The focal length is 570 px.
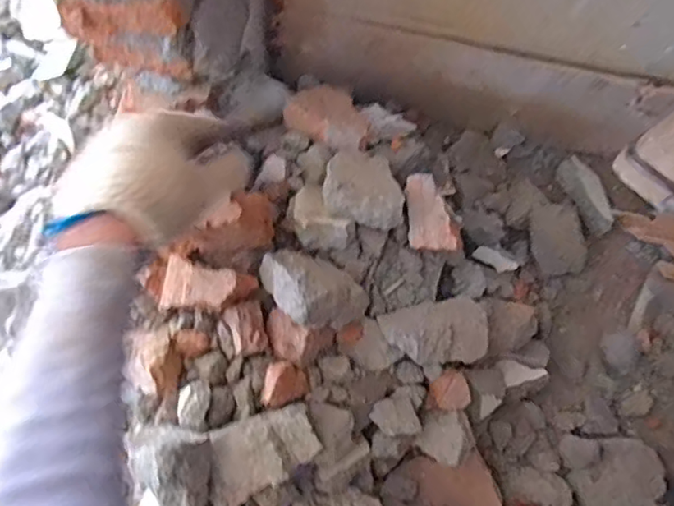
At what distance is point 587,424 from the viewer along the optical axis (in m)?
0.63

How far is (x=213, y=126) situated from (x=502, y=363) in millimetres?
398

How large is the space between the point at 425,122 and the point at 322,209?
0.731 ft

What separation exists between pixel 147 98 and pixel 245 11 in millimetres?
126

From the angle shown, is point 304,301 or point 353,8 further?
point 353,8

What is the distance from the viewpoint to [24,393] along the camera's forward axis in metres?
0.27

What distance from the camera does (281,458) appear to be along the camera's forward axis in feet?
1.51

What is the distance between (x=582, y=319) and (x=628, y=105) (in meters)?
0.24

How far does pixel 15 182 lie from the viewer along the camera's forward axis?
61.9 centimetres

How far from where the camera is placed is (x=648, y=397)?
0.64 meters

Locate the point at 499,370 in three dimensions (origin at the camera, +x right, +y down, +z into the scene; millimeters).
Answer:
(172, 124, 606)

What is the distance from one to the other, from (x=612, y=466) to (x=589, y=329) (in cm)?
14.8

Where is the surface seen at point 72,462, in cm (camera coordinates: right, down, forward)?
(-11.8, 9.4, 25.4)

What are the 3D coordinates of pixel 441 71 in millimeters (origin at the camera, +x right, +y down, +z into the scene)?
(109, -190, 600)

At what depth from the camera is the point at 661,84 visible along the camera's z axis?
0.55 meters

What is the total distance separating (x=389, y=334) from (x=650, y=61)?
349 mm

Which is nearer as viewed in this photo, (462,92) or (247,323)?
(247,323)

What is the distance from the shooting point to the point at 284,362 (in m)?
0.49

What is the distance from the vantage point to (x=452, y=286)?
59.9cm

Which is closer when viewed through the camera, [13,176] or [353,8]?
[353,8]

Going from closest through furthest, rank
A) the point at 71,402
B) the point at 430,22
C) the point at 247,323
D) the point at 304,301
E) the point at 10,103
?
the point at 71,402 < the point at 304,301 < the point at 247,323 < the point at 430,22 < the point at 10,103

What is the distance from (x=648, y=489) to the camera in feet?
1.93

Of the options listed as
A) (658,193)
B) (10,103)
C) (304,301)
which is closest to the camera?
(658,193)
